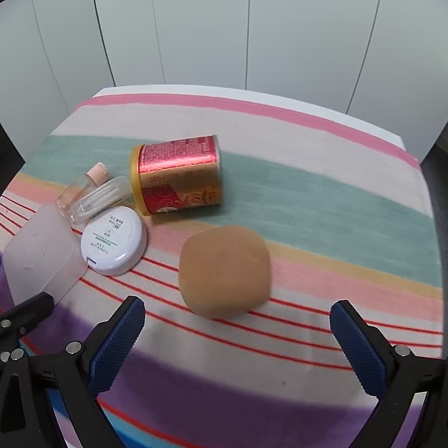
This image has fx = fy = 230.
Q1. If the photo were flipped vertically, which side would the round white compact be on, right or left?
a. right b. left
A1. b

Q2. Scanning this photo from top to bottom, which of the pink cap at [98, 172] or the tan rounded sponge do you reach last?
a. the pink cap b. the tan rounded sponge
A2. b

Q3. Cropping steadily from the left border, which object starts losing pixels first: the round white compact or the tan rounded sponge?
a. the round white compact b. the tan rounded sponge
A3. a

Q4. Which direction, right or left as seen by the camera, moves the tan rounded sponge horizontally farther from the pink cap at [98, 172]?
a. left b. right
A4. b

